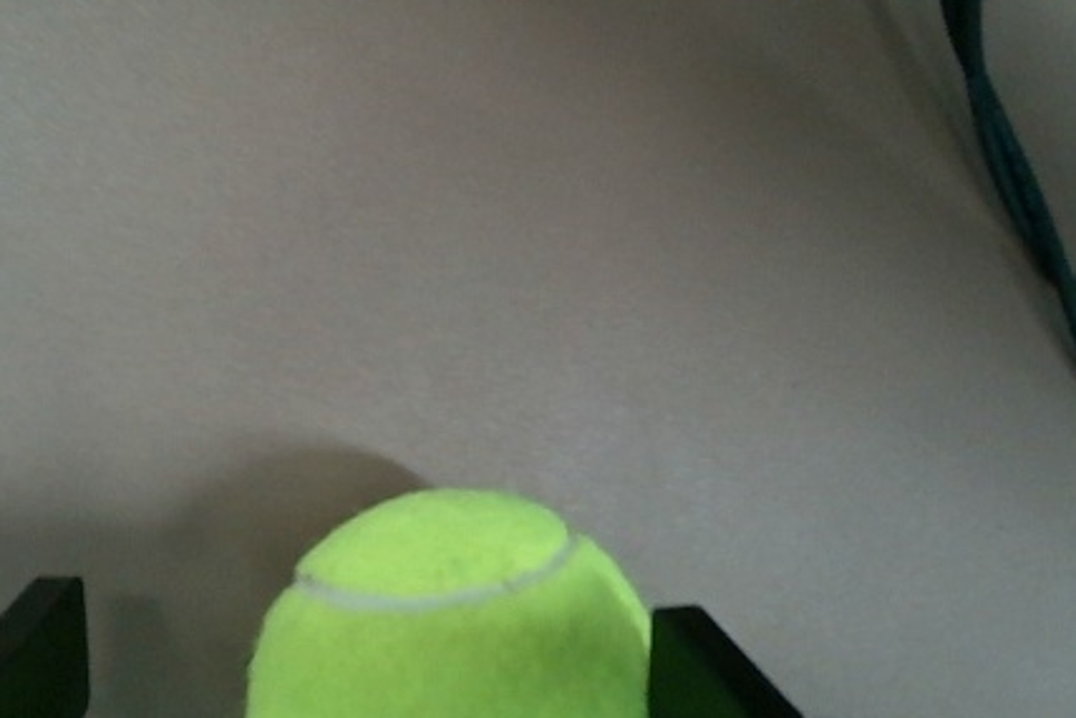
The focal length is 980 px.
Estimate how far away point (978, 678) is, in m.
0.23
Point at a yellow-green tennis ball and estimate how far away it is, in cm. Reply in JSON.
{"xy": [447, 676], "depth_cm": 13.7}
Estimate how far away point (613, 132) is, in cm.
20.7
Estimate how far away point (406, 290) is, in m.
0.19
